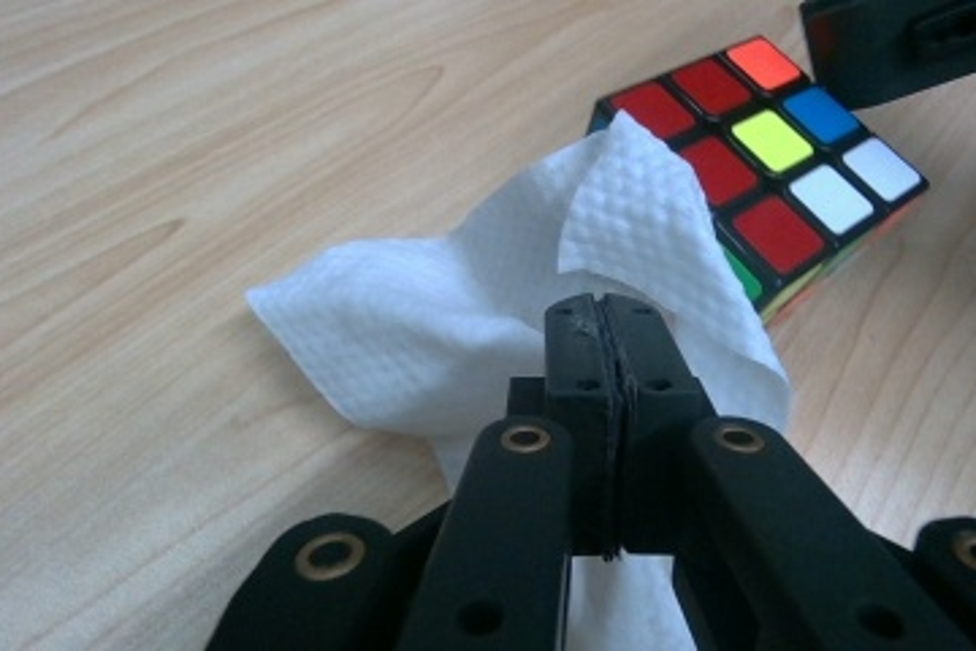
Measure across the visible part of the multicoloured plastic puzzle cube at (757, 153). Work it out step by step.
Real size ≈ 5.5 cm
Edges: (681, 68), (848, 254)
Size in pixels = √((848 − 681)² + (254 − 68)²) = 250 px
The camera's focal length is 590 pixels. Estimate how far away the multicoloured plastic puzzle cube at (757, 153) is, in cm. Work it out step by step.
Depth = focal length × real size / size in pixels = 590 × 5.5 / 250 = 13.0 cm
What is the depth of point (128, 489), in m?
0.126
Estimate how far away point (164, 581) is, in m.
0.119
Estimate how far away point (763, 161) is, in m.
0.123
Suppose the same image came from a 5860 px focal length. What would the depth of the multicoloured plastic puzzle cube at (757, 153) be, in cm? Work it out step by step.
Depth = focal length × real size / size in pixels = 5860 × 5.5 / 250 = 128.9 cm
